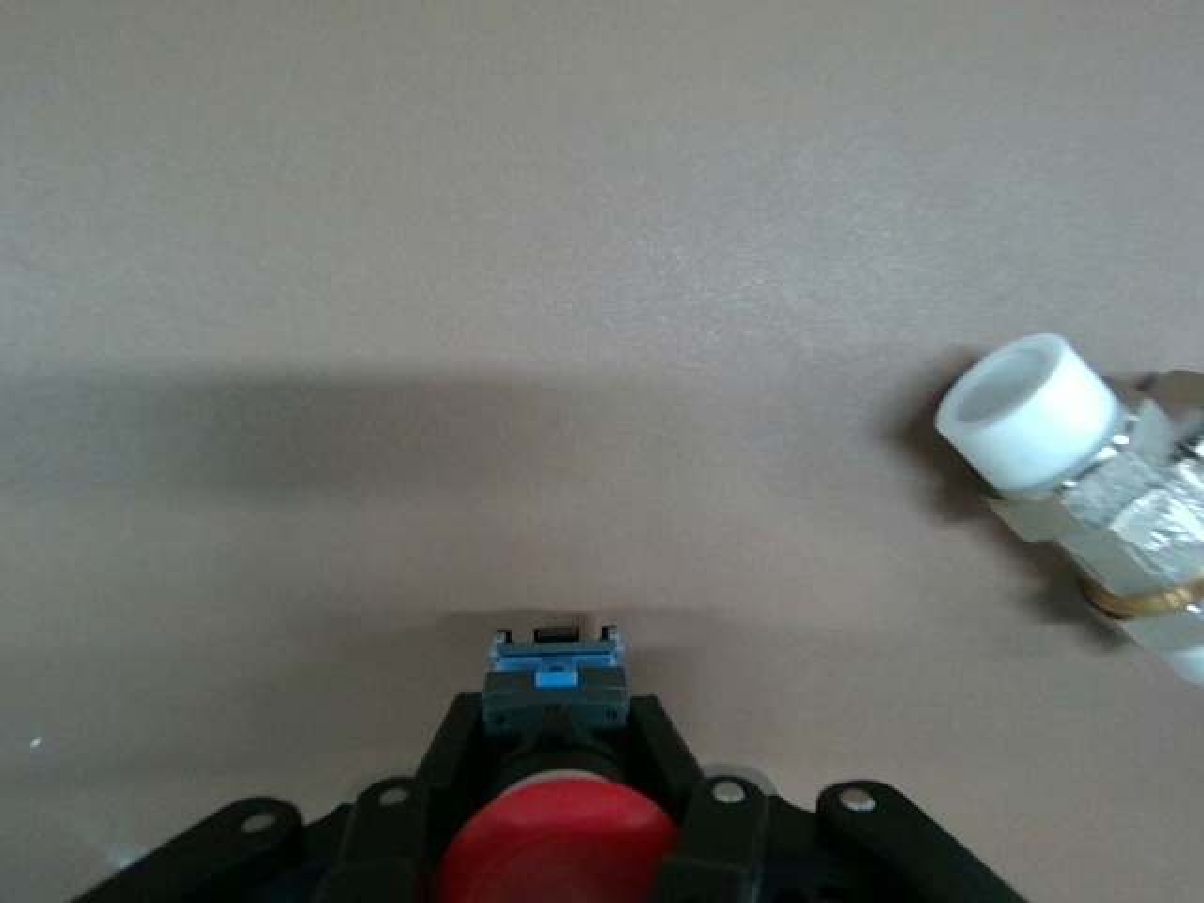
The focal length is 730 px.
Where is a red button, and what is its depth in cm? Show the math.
Position in the image: (557, 856)
Edge pixels: (454, 838), (676, 838)
Size in pixels = 676 - 454 = 222 px
Real size ≈ 3.4 cm
Depth = focal length * real size / size in pixels = 730 * 3.4 / 222 = 11.2 cm
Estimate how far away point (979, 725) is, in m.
0.212
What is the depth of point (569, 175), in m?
0.182
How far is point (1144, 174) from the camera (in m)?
0.193
